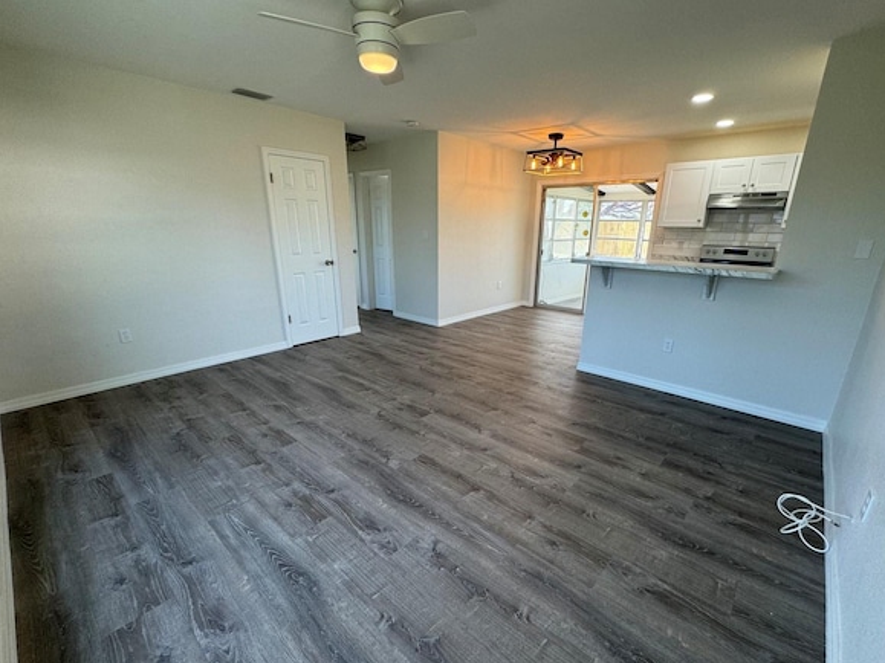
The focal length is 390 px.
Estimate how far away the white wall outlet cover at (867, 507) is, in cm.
143.1
